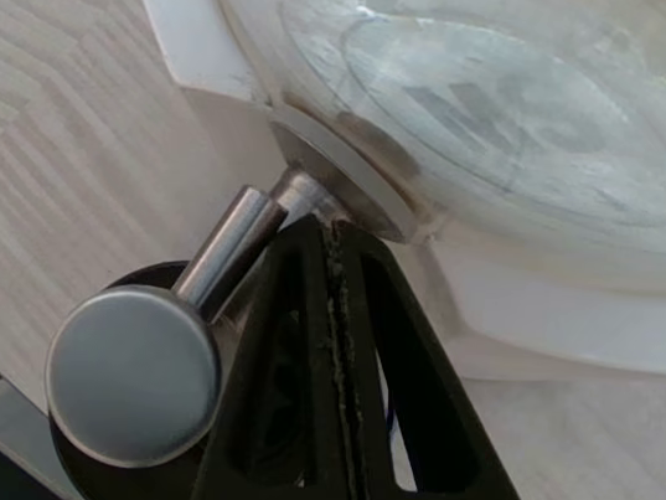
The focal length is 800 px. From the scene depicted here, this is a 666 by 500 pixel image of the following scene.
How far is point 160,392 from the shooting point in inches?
4.63

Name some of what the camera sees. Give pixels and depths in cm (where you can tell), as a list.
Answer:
- cup [128,498]
- tap [149,360]: 11.8 cm

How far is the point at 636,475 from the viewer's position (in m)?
0.361

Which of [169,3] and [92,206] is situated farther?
[92,206]

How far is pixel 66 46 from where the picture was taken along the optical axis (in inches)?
15.74

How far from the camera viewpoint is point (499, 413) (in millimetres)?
366

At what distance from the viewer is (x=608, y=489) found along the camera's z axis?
0.360 m

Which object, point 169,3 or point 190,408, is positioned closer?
point 190,408

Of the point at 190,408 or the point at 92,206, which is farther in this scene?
the point at 92,206

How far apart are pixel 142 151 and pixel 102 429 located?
286 mm

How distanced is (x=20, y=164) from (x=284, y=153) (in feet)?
0.959

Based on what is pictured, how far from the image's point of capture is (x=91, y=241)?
0.383 metres

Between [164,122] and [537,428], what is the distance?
227mm

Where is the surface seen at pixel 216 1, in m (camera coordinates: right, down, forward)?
(-0.021, -0.044, 0.141)

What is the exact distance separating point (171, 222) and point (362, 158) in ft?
0.844

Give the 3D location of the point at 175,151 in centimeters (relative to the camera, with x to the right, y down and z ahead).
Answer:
(-7.9, -4.8, 38.8)

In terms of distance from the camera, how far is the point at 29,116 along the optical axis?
39.5 centimetres

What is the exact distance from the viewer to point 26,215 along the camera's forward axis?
387mm
